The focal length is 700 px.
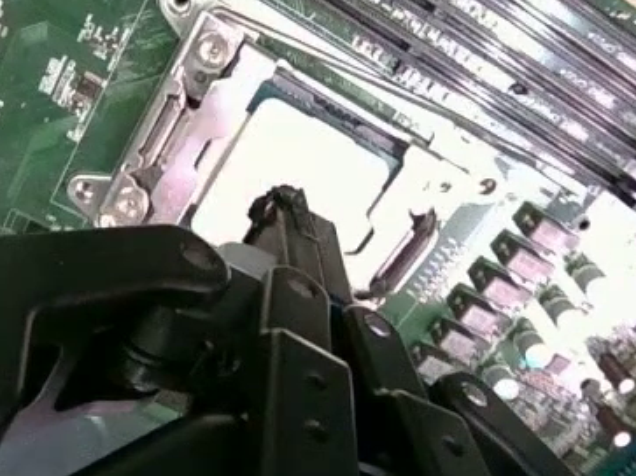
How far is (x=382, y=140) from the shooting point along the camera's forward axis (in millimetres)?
185

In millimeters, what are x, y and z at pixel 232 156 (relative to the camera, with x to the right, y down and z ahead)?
(-22, -21, 179)

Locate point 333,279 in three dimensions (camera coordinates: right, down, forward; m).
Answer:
(0.003, 0.008, 0.138)

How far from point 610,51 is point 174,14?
0.354 feet

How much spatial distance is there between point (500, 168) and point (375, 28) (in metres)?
0.052

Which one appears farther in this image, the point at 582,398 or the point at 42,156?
the point at 582,398

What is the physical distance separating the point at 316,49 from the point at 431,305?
8.5cm

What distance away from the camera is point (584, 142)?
7.61 inches

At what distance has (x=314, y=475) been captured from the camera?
2.95 inches

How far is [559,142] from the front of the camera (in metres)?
0.193

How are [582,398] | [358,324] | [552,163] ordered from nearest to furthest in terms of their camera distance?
[358,324] → [552,163] → [582,398]

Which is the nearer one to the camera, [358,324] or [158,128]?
[358,324]

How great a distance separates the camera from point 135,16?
169 millimetres

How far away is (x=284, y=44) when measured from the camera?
17.3 cm

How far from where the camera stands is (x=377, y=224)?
192 mm

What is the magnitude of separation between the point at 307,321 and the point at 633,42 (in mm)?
121

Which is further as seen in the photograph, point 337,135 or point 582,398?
point 582,398

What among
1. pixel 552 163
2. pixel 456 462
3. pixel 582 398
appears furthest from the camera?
pixel 582 398

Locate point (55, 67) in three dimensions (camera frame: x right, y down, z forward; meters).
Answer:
(-0.066, -0.043, 0.172)

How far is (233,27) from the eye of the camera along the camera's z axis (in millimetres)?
170

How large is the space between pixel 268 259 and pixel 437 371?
100 mm

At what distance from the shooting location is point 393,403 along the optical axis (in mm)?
102

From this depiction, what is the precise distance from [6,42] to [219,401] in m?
0.118
